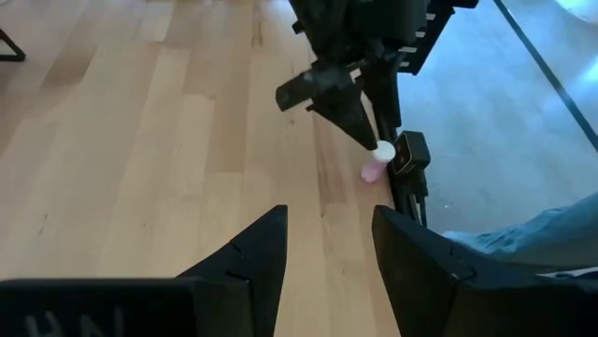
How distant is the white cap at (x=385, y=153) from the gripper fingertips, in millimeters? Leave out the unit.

254

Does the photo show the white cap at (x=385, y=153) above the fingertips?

yes

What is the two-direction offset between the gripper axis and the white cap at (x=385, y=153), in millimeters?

84 right and 44 down

